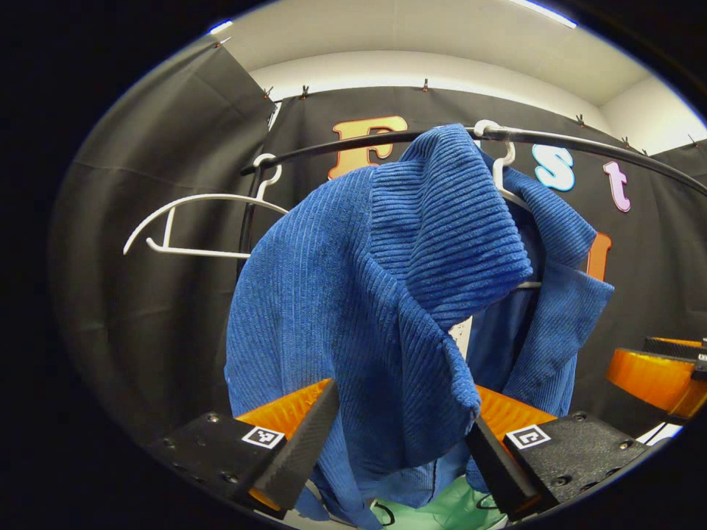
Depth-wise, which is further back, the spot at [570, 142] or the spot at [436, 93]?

The spot at [436, 93]

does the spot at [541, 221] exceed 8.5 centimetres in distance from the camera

Yes

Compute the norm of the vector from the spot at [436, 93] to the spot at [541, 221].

93.8 centimetres

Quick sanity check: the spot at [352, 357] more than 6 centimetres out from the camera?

Yes

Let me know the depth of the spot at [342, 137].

77.7 centimetres

